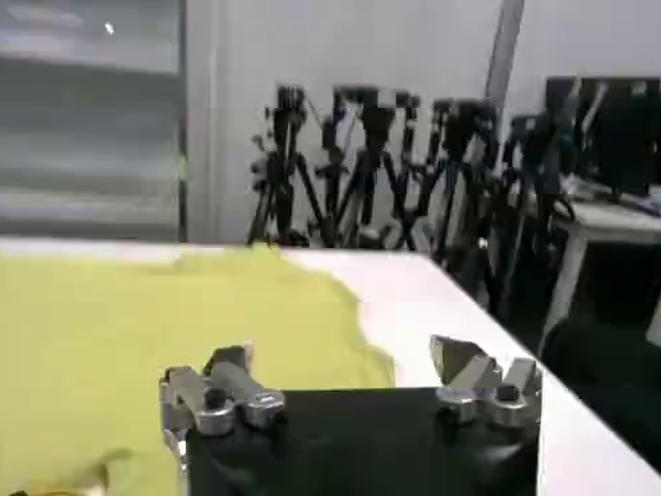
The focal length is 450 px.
From the lens, the point at (168,355) is about 44 centimeters away.
The camera sees the point at (233,73) at a depth of 157 centimeters.
From the viewpoint of this photo, the point at (245,115) is 161 centimeters away.
In this image, the depth of the point at (167,100) is roughly 141 centimeters.
Straight-line distance, the point at (168,355) to the point at (233,73): 135 centimeters.
